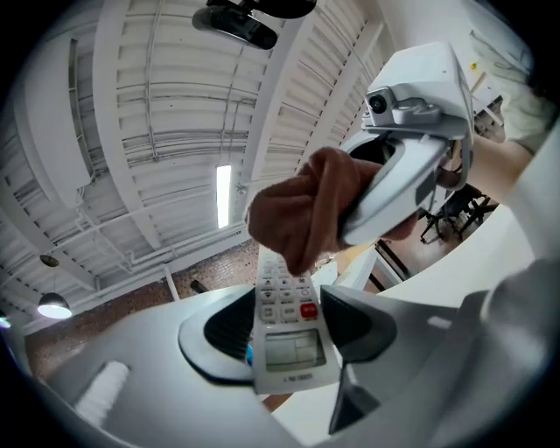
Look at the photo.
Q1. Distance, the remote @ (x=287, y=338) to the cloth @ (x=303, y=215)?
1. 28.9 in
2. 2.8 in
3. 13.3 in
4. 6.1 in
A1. 2

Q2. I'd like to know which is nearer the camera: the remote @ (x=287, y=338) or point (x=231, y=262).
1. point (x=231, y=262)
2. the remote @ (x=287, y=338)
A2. 2

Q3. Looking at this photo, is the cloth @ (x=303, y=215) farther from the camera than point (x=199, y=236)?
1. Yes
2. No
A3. 2

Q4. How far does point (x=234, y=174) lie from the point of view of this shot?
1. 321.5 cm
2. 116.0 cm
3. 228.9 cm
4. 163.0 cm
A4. 3

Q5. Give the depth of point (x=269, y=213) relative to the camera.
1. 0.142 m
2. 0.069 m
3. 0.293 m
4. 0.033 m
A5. 2

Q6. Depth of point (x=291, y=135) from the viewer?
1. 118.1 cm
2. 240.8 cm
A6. 2

